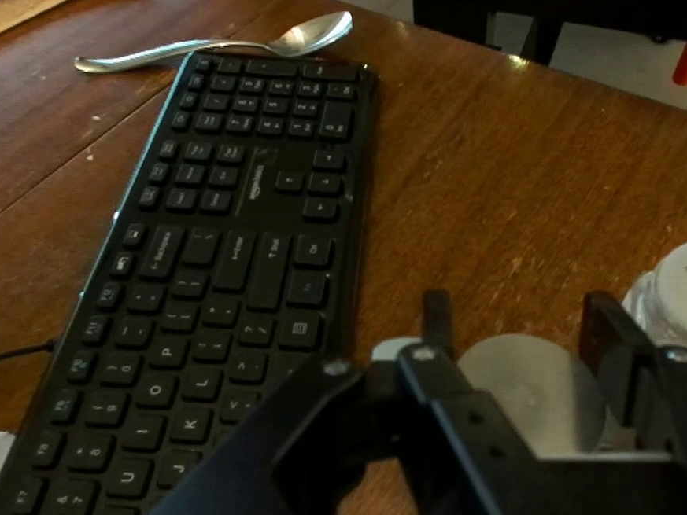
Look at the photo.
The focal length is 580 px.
How far is the spot at column 263, row 222 from where the picture was taken? Tell me briefly.
Answer: That's 12.7 inches.
need distance the spot at column 575, row 227 to the spot at column 182, row 192
Tell me briefly.
Answer: Approximately 8.8 inches.
What's the camera's distance to the spot at column 182, row 192? Tell me briefly.
Answer: 13.2 inches from the camera.
Estimate the camera's range to the spot at column 64, row 246. Tell me briefly.
Answer: About 13.9 inches from the camera.
